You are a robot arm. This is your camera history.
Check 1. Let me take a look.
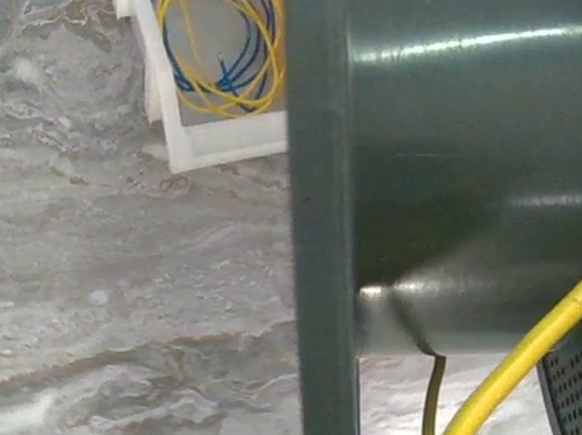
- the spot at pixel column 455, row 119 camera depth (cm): 10.4
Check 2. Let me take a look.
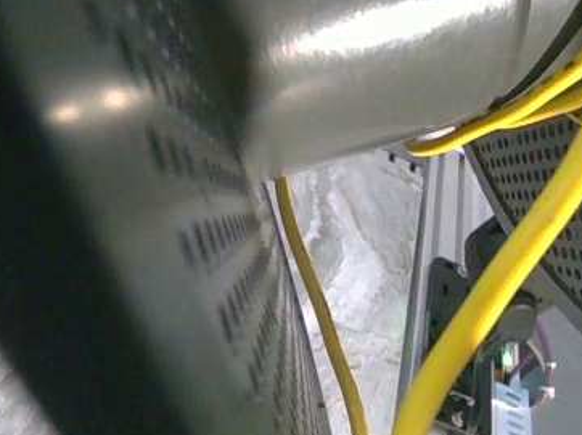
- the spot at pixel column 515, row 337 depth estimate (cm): 53.5
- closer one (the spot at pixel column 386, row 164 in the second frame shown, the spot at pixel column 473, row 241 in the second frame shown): spot at pixel column 473, row 241 in the second frame shown
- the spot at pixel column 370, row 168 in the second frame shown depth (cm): 73.6
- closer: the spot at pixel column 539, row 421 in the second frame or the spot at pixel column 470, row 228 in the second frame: spot at pixel column 539, row 421 in the second frame
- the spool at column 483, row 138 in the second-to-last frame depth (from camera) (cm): 10.4
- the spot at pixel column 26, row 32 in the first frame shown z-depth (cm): 47.0
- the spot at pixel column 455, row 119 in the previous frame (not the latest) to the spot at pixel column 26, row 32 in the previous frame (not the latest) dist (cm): 43.9
